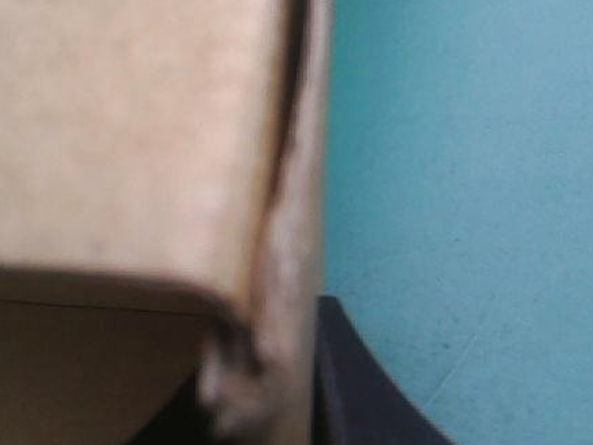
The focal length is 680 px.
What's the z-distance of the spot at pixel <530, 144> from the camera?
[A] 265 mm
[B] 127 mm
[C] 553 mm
[A]
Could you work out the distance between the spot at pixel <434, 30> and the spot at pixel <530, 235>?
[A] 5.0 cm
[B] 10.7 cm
[B]
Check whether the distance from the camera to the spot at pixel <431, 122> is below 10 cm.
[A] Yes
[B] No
[B]
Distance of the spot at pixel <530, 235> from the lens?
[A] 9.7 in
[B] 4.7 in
[A]
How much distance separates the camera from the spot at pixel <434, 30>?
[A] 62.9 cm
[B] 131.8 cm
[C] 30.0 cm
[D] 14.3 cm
[C]
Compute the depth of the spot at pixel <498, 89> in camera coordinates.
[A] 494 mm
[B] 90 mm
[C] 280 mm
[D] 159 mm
[C]
